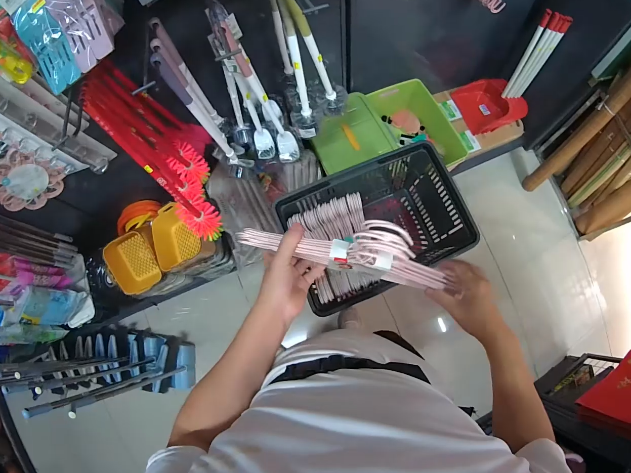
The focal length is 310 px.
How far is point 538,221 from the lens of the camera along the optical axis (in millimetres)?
1496

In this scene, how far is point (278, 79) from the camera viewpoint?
83.3 cm

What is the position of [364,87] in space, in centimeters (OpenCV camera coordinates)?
(19.5, -60.3, 115.7)

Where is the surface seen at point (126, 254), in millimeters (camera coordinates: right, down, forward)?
(-808, 81, 1164)

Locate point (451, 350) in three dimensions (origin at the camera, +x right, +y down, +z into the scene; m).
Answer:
(0.591, 0.504, 1.215)

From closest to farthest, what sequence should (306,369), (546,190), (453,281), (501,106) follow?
(306,369)
(453,281)
(501,106)
(546,190)

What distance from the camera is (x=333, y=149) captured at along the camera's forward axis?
1.113 m

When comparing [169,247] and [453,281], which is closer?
[453,281]

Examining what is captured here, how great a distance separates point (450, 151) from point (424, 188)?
18.26 inches

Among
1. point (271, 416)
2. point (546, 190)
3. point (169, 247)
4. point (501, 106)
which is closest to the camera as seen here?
point (271, 416)

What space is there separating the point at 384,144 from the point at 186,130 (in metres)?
0.719

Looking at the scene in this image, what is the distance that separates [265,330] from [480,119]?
5.078 feet

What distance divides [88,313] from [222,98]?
1.120 meters

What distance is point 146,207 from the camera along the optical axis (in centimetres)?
125.7

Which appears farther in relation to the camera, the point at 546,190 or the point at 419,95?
the point at 546,190

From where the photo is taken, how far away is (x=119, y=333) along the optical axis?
4.358 ft

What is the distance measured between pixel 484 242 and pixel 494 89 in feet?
2.717

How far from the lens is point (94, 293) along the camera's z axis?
3.977ft

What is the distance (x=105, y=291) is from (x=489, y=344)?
5.001 ft

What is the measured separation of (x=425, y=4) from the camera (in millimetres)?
777

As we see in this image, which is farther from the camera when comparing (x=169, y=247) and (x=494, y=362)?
(x=169, y=247)

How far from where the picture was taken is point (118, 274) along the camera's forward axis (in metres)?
1.076

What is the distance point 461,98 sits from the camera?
4.602 ft
